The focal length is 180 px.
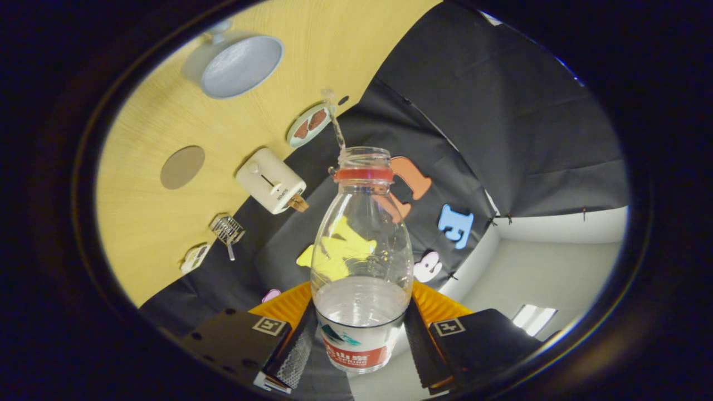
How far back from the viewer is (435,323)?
0.064 metres

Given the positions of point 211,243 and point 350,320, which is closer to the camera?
point 350,320

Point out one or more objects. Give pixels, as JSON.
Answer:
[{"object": "clear plastic bottle", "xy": [361, 262]}]

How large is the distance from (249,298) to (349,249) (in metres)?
1.084

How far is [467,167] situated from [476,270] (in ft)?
4.026

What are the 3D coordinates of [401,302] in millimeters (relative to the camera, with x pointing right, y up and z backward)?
(22, -62, -88)

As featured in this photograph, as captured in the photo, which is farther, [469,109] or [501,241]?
[501,241]

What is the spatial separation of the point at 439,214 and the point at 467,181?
0.346m

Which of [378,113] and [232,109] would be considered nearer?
[232,109]

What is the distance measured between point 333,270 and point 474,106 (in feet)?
3.279

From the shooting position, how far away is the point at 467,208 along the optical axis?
1.163m

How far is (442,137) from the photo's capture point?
0.969m

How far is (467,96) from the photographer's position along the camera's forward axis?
60.6 centimetres

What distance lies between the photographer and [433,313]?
7.8 centimetres

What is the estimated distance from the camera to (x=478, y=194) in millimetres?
1175

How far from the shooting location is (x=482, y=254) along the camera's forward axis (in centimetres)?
148.0

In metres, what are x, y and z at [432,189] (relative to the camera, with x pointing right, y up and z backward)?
(0.423, 0.121, -1.028)

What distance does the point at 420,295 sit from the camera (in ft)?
0.327
